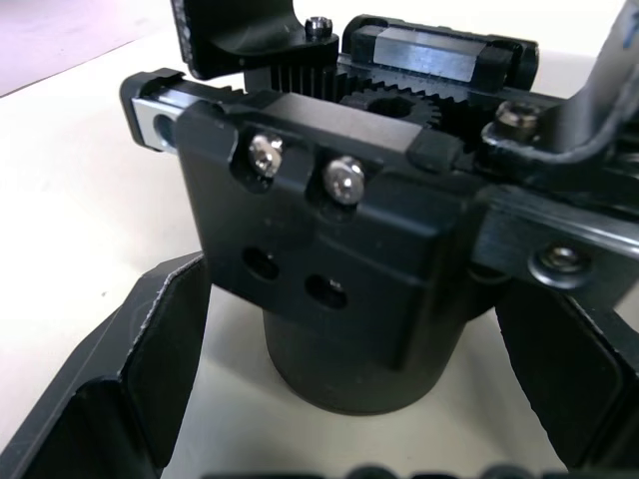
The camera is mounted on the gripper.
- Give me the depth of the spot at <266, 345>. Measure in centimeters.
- I'd estimate 9.4 cm.
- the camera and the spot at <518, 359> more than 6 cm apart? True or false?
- true
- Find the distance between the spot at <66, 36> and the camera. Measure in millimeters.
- Estimated at 266 mm.
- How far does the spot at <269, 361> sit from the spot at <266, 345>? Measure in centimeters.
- Best guess: 0.4 cm.
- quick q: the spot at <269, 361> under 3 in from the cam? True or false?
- false
